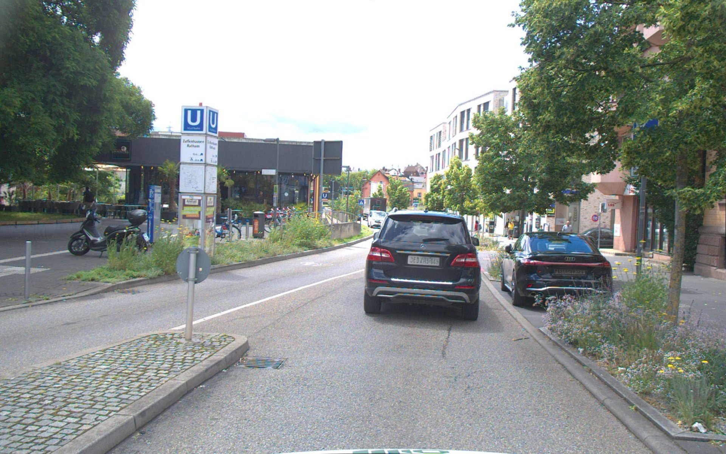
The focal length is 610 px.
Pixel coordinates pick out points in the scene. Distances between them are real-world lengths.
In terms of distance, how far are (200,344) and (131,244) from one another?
24.2 feet

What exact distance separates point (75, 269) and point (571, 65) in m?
11.3

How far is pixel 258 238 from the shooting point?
22.8 m

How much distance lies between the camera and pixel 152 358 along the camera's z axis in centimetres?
618

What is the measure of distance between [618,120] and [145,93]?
28454mm

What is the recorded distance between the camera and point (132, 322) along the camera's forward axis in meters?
8.72

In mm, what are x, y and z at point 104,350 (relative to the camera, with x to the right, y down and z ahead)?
(-2795, 1278, 6459)

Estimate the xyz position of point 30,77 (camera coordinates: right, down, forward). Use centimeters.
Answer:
(-974, -399, 1756)

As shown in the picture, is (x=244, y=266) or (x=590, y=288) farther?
(x=244, y=266)

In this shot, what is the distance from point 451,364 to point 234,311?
4462 millimetres

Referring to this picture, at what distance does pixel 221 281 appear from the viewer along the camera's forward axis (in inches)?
547

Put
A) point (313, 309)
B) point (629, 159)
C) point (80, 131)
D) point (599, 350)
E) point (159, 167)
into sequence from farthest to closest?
point (159, 167) → point (80, 131) → point (313, 309) → point (629, 159) → point (599, 350)

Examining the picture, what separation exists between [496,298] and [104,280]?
26.9ft

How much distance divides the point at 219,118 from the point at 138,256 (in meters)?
4.46

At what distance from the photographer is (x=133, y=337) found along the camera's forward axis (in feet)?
25.3

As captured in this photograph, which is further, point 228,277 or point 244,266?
point 244,266

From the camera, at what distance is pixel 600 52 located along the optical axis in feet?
21.4

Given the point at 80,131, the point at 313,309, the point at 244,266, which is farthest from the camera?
the point at 80,131

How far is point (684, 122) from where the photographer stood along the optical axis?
614cm

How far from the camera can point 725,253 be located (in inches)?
754

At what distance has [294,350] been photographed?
720 cm

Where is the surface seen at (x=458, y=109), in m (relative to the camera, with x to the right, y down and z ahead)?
(10.98, -13.43, 75.28)

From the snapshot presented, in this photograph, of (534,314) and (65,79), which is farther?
(65,79)
